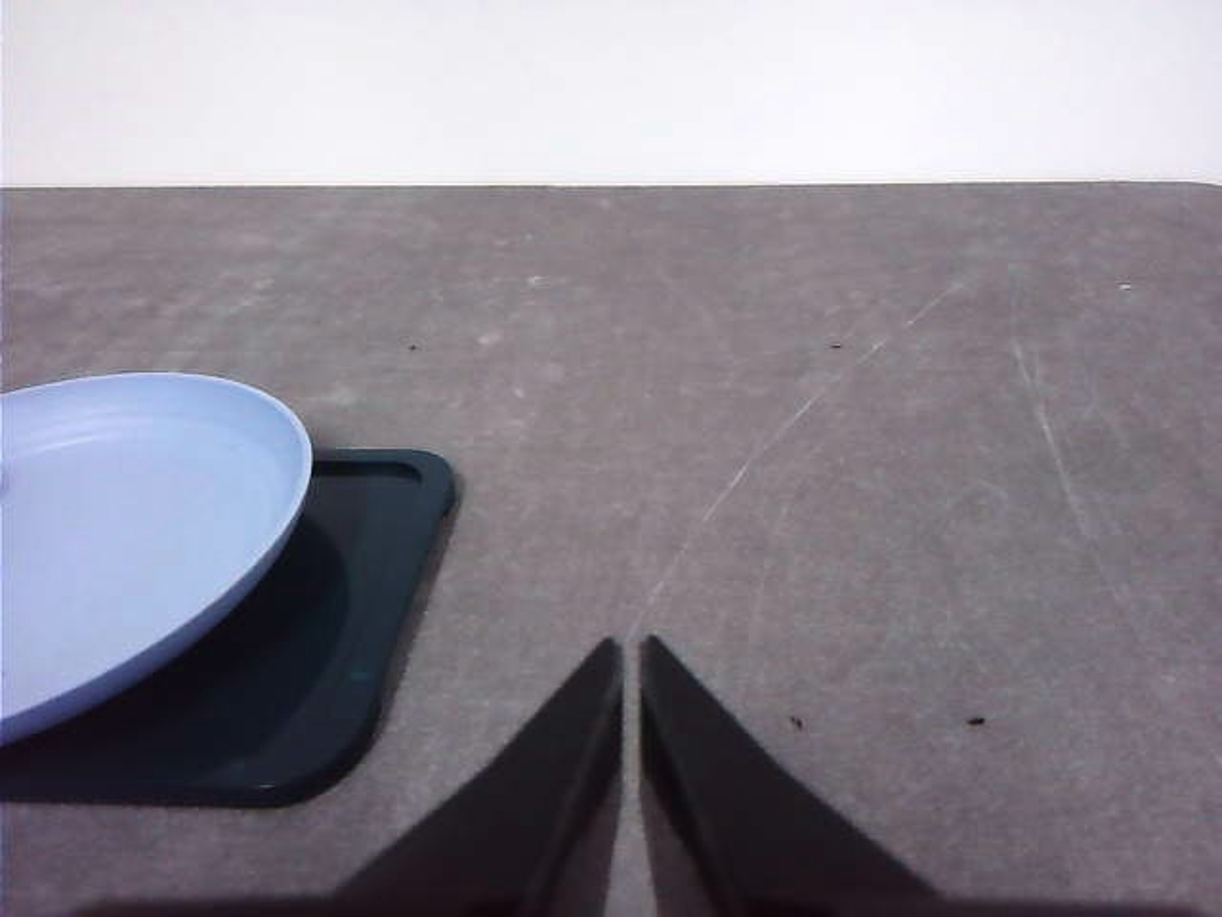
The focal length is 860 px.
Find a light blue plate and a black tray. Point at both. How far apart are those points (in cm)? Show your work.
Light blue plate: at (155, 486), depth ≈ 34.3 cm
Black tray: at (264, 711), depth ≈ 25.6 cm
Difference in the image plane ≈ 10.1 cm
Depth difference = 34.3 − 25.6 = 8.7 cm
Distance = √(difference in the image plane² + depth difference²) = √(10.1² + 8.7²) = 13.3 cm
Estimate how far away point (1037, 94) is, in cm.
65.9
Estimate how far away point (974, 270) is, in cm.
54.8
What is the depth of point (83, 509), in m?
0.333
